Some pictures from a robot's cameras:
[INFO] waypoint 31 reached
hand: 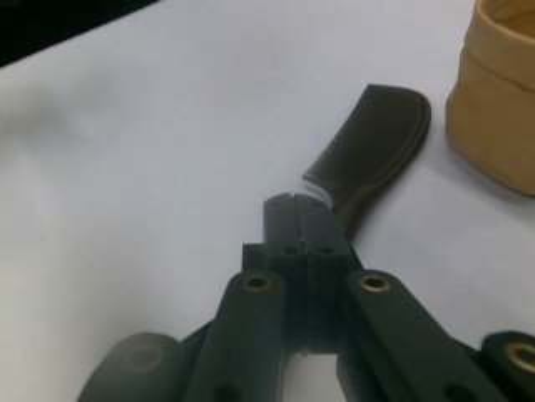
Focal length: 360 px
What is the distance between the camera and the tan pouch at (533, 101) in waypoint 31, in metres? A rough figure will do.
Roughly 0.16 m from the viewpoint.
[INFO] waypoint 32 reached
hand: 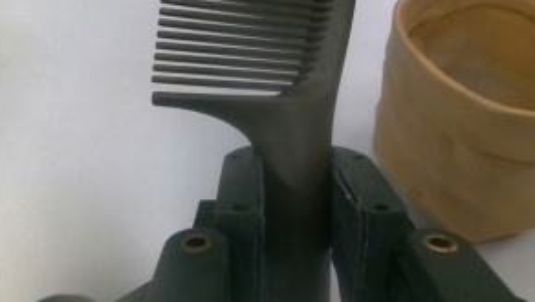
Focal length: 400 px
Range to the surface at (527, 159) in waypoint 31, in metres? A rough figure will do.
Close to 0.18 m.
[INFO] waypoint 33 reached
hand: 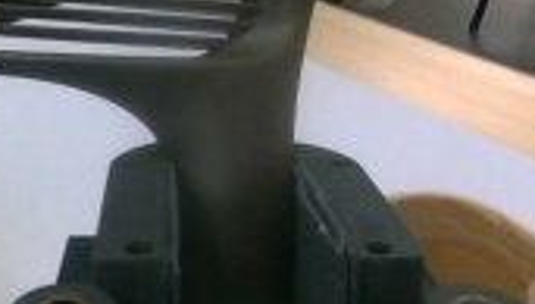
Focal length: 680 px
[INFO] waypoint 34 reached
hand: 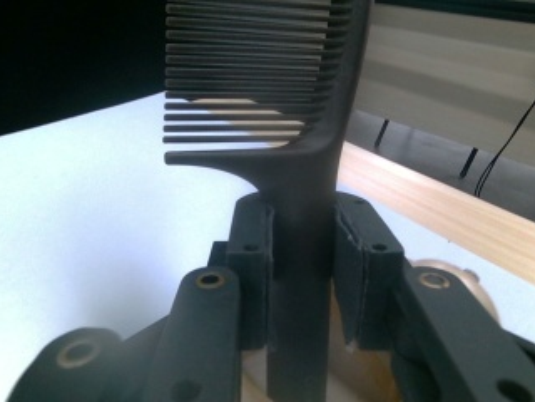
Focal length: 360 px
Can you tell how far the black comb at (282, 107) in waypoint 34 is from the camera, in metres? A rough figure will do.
The camera is 0.09 m from the black comb at (282, 107) in waypoint 34.
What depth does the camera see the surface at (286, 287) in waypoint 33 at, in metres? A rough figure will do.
Estimated at 0.09 m.
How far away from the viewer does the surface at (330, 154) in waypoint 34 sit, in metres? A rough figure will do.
Approximately 0.09 m.
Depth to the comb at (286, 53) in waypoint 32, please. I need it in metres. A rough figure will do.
0.09 m or so.
